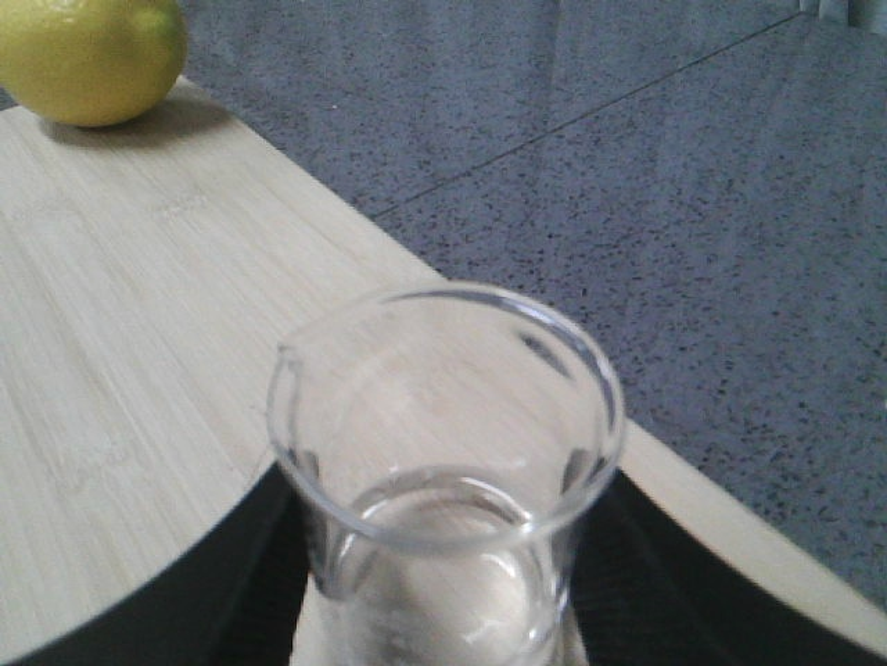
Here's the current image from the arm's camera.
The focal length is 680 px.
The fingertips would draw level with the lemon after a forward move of 17 cm.
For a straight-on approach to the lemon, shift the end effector 13 cm to the left and 7 cm up.
